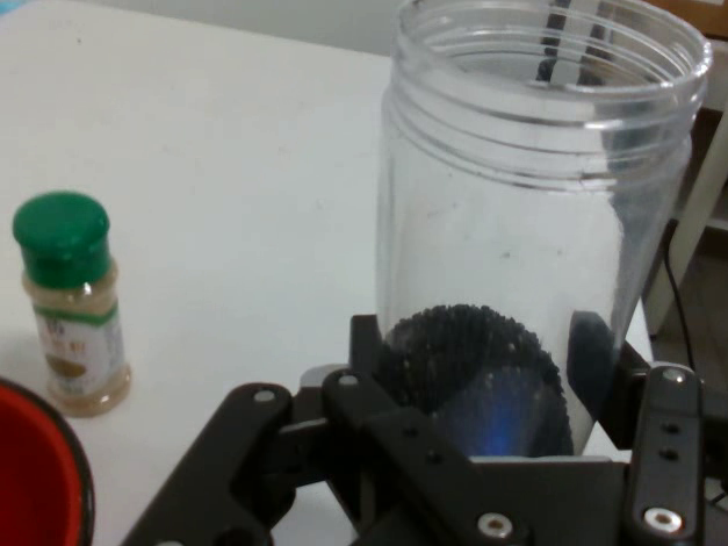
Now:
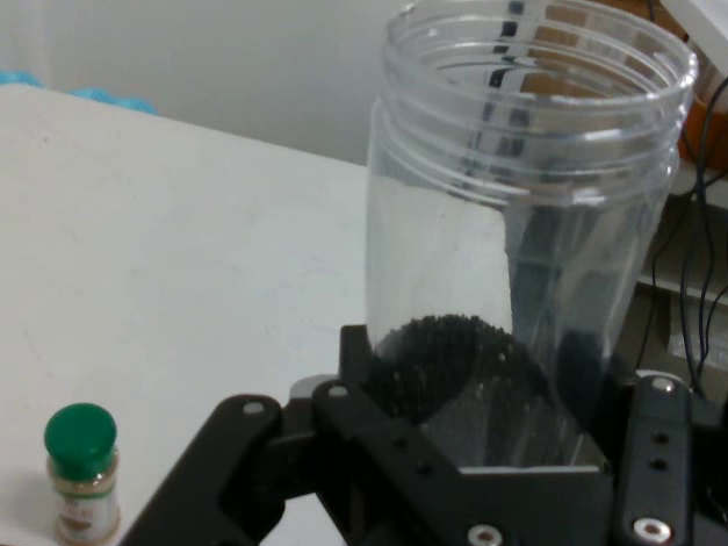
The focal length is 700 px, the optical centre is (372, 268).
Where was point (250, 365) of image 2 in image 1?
[298, 238]
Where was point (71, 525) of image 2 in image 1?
[60, 370]
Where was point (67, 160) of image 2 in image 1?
[97, 57]
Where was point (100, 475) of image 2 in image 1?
[89, 286]
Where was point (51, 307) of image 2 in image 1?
[66, 178]
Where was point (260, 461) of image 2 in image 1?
on the gripper
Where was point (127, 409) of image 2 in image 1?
[148, 274]
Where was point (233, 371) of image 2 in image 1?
[278, 243]
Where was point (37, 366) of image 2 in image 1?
hidden
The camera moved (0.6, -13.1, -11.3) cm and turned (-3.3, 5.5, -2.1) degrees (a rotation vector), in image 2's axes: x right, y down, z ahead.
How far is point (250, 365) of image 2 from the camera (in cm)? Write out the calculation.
In image 1: (298, 238)
Lens distortion: small
Corrected for the turn = (298, 238) rotated by (3.3, -5.5, 2.1) degrees = (231, 193)
Disparity in y = 193 - 365 = -172 px
Pixels from centre = 193 - 268 = -75 px
Depth = (focal length · move down - pixels from centre · move ahead) / disparity = (700 · (-13.1) - (-75) · (-11.3)) / (-172) = (-9170 - 847.5) / (-172) = -10017.5 / (-172) = 58.2 cm
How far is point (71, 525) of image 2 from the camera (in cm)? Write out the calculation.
In image 1: (60, 370)
Lens distortion: small
Corrected for the turn = (60, 370) rotated by (3.3, -5.5, 2.1) degrees = (-25, 320)
Disparity in y = 320 - 525 = -205 px
Pixels from centre = 320 - 268 = 52 px
Depth = (focal length · move down - pixels from centre · move ahead) / disparity = (700 · (-13.1) - 52 · (-11.3)) / (-205) = (-9170 - (-587.6)) / (-205) = -8582.4 / (-205) = 41.9 cm
